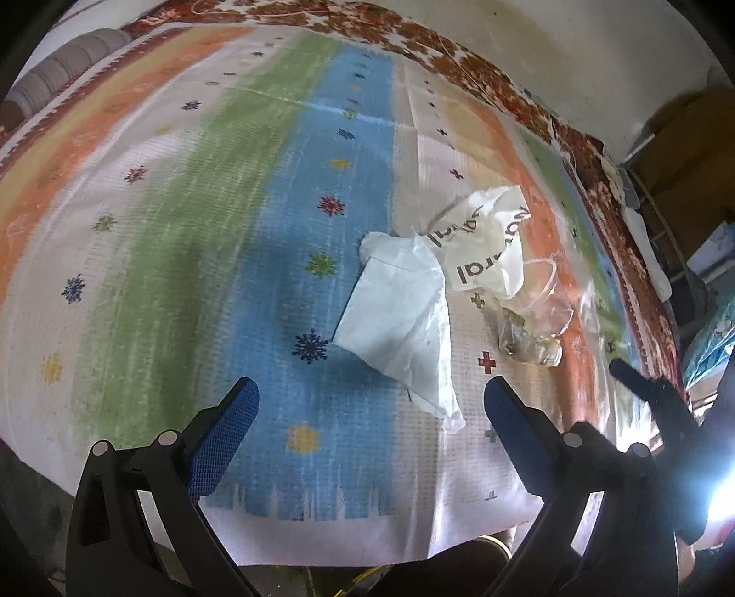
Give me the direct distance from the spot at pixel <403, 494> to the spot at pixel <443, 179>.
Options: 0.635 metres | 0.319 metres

0.319 metres

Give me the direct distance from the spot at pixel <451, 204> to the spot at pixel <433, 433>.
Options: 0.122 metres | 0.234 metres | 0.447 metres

0.234 metres

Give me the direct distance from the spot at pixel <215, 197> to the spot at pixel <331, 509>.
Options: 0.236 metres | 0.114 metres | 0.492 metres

0.236 metres

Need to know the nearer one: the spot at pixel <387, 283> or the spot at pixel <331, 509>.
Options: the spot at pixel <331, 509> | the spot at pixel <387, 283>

the spot at pixel <331, 509>

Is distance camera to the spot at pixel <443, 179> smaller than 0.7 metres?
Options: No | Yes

Yes

